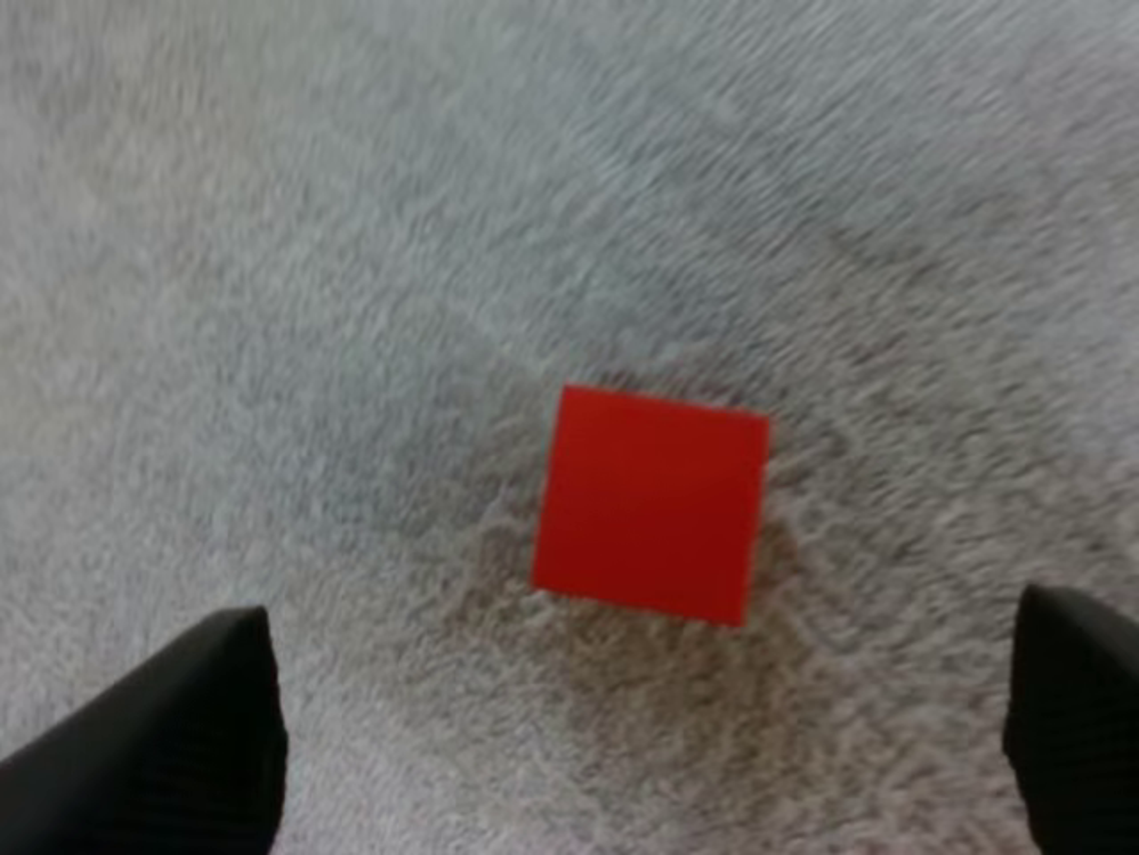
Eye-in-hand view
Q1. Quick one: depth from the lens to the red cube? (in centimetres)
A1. 19 cm.

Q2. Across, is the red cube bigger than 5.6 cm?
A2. No.

